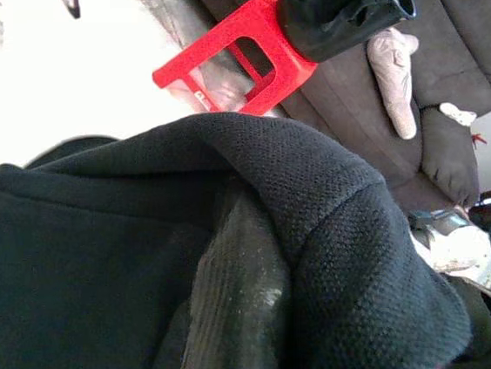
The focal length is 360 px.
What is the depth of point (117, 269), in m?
0.105
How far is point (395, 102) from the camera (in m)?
1.246
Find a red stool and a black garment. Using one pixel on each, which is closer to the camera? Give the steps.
Red stool: pixel (254, 20), depth ≈ 92.0 cm
Black garment: pixel (91, 238), depth ≈ 11.0 cm
Depths: 11.0 < 92.0
Answer: black garment
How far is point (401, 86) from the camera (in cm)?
123.8
